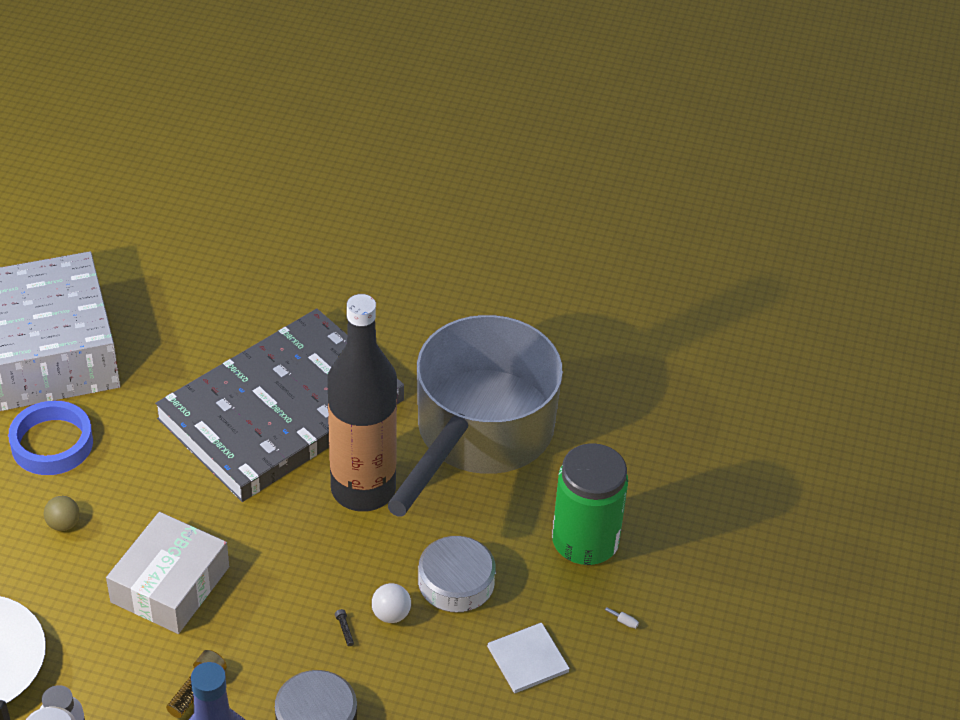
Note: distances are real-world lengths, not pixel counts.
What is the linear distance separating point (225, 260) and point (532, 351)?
444mm

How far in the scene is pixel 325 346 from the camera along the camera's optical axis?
2.320 m

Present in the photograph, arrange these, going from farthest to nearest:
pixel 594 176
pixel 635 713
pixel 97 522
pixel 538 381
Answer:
pixel 594 176
pixel 538 381
pixel 97 522
pixel 635 713

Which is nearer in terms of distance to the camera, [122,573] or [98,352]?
[122,573]

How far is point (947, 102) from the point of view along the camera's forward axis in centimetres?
273.2

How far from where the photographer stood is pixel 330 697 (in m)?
1.972

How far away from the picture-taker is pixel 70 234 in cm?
247.8

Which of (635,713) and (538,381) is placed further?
(538,381)

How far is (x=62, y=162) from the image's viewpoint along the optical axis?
2.573 m

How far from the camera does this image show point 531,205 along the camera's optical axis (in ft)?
8.365

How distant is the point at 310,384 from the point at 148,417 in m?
0.197

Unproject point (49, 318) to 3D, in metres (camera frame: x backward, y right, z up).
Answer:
(-2.264, -0.513, 0.049)

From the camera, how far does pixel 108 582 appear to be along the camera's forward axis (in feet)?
6.745

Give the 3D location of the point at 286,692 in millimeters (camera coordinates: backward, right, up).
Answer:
(-1974, -201, -346)

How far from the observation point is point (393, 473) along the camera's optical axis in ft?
7.123

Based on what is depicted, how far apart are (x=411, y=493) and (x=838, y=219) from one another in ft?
2.690

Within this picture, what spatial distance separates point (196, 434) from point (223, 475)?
0.061 meters
